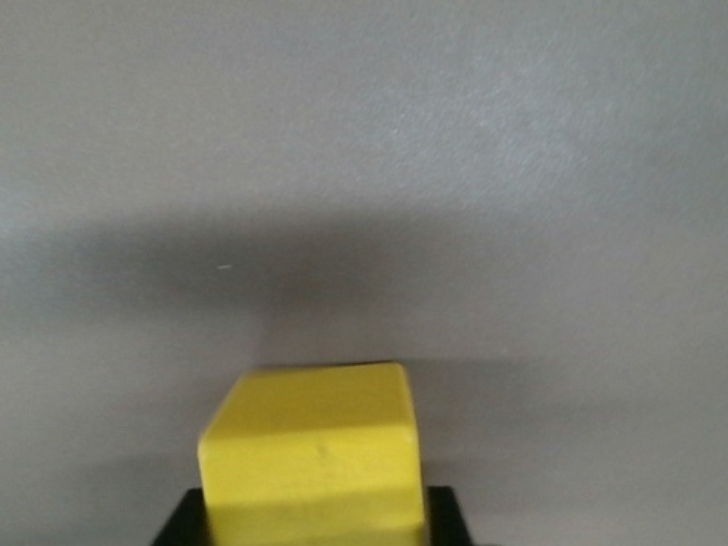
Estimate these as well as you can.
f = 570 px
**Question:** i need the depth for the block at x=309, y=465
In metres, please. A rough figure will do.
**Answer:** 0.13 metres from the camera.

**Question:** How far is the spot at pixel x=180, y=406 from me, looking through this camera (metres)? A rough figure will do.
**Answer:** About 0.18 metres from the camera.

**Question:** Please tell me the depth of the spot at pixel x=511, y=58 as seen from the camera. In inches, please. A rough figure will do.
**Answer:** About 6 inches.

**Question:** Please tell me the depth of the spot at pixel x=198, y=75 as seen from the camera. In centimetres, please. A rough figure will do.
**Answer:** Looks like 17 centimetres.

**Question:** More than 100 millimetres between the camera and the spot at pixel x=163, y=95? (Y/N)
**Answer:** Y.

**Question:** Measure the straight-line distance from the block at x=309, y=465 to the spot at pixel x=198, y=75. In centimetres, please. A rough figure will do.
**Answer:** My estimate is 11 centimetres.

